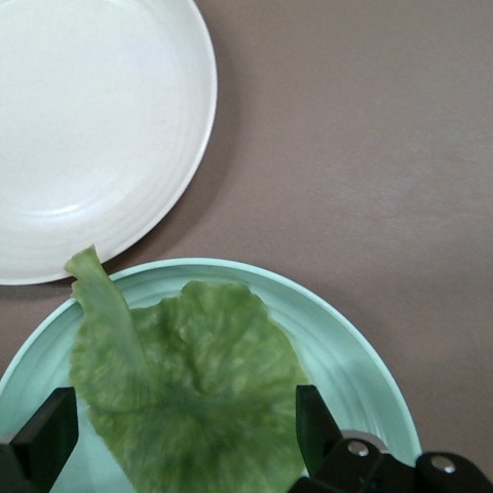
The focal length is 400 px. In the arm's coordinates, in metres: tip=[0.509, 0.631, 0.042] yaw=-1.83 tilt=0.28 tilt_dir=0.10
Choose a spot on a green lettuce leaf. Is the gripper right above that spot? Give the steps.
Green lettuce leaf: at (181, 394)
Spot straight below the gripper: (196, 379)
Gap right in the image ≈ -0.007 m
Gap up in the image ≈ -0.007 m
Image right, in the arm's axes = (cos(yaw), sin(yaw)) = (cos(-1.83), sin(-1.83)) = (-0.256, -0.967)
Image up, in the arm's axes = (-sin(yaw), cos(yaw)) = (0.967, -0.256)
Move = gap right × image right + gap up × image up = -0.007 × (-0.256, -0.967) + (-0.007) × (0.967, -0.256) = (-0.005, 0.009) m
New position = tip + move = (0.509, 0.631) + (-0.005, 0.009) = (0.504, 0.640) m
Distance to move = √((-0.005)² + 0.009²) = 0.010 m
Lined up (within 0.02 m)? 0.010 < 0.02, so yes
